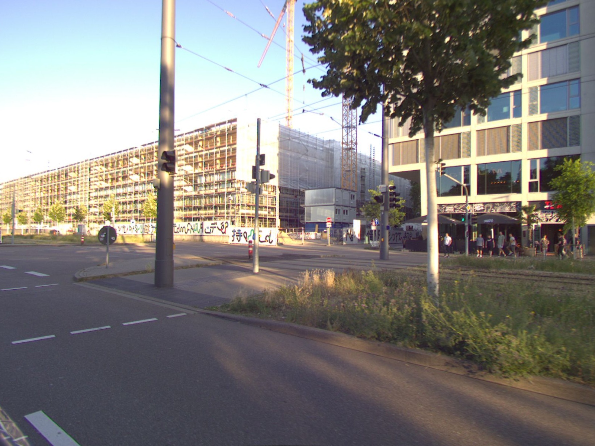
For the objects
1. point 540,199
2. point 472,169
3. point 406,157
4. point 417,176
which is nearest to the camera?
point 540,199

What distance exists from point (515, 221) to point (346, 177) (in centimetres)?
4496

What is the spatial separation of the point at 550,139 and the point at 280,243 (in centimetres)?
3064

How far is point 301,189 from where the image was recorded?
76004 mm

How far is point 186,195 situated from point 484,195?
2157 inches

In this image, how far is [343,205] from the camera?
209 feet

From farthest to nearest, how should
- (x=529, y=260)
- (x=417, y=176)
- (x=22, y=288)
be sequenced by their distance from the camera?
(x=417, y=176)
(x=529, y=260)
(x=22, y=288)

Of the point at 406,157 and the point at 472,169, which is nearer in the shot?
the point at 472,169

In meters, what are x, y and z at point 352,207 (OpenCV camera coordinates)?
(9.75, -2.61, 66.07)

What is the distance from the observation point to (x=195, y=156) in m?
72.1

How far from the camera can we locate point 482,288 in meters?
7.46

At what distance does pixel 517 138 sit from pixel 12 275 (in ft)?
126

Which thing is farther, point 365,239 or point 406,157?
point 365,239

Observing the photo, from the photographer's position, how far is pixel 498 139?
35.6 meters

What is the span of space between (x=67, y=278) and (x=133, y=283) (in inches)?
98.1

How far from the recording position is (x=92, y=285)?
30.2ft

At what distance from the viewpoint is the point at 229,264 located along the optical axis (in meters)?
14.8

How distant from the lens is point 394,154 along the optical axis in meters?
42.0

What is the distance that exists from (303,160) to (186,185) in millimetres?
24575

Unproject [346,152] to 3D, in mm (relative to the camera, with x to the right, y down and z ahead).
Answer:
(9655, -13473, 73734)

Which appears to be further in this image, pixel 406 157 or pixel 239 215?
pixel 239 215

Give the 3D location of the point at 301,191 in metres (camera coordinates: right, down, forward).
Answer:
(0.69, -6.35, 75.85)

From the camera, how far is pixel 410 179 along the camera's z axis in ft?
153
